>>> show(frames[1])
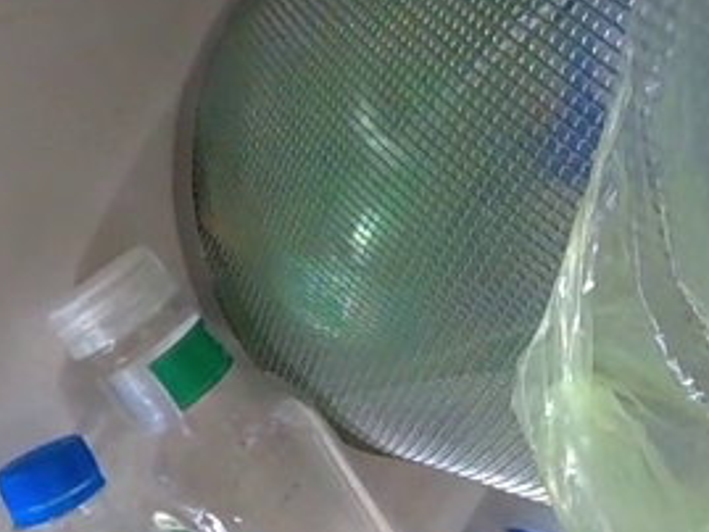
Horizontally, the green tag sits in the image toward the left.
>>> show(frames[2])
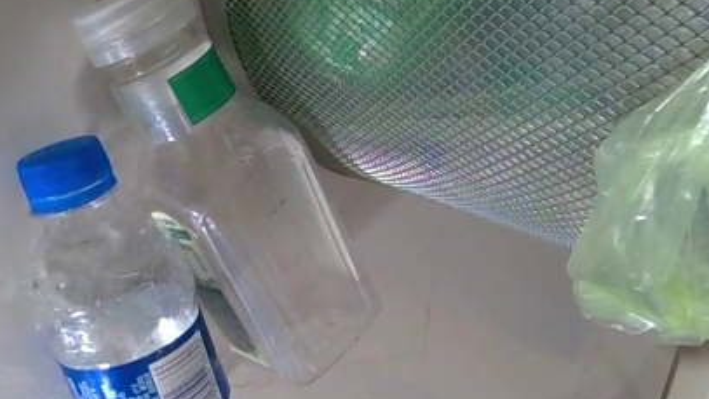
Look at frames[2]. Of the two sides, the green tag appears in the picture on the left.
